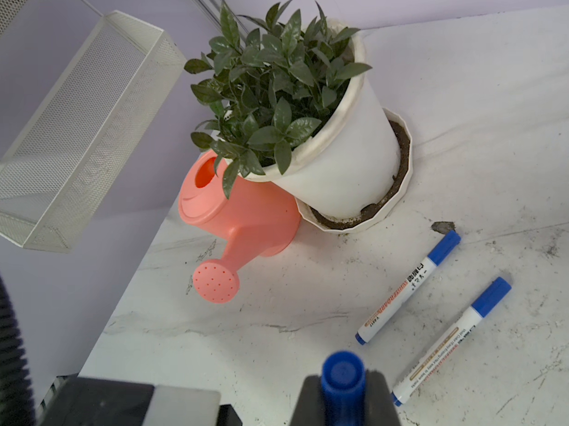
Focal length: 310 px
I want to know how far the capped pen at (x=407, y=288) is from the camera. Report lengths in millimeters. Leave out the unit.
278
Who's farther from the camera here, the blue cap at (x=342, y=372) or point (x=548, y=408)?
point (x=548, y=408)
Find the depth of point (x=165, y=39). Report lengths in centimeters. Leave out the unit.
47.7
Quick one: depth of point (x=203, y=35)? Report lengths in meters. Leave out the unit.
0.666
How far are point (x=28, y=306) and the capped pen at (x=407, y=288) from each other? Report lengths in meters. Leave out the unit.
0.631
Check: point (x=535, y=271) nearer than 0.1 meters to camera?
Nope.
